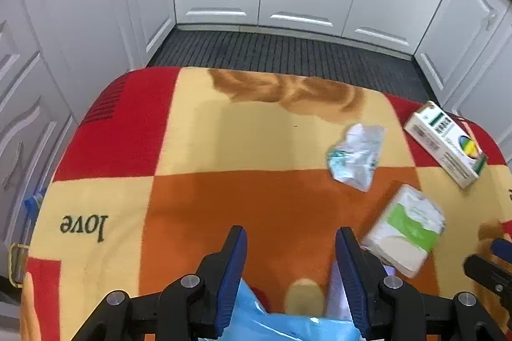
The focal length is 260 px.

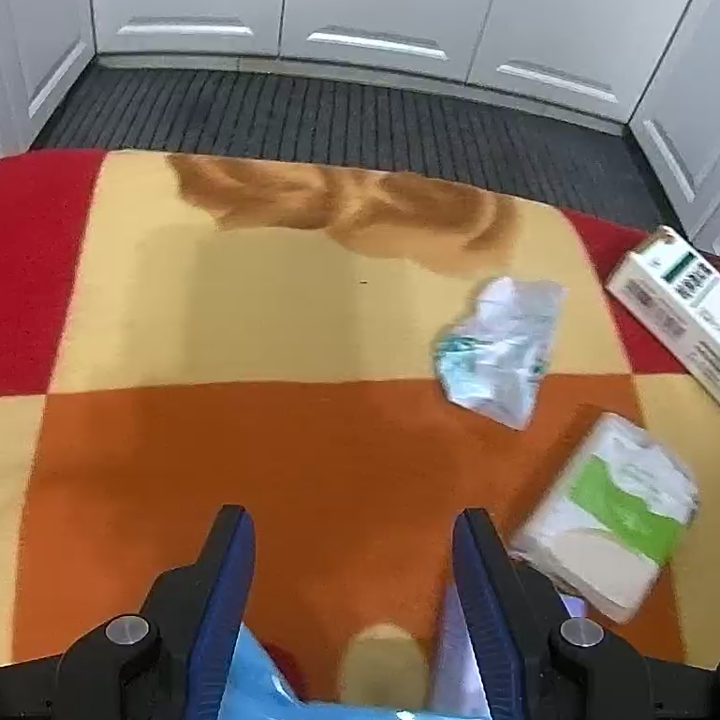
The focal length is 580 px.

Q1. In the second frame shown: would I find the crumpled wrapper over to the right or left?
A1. right

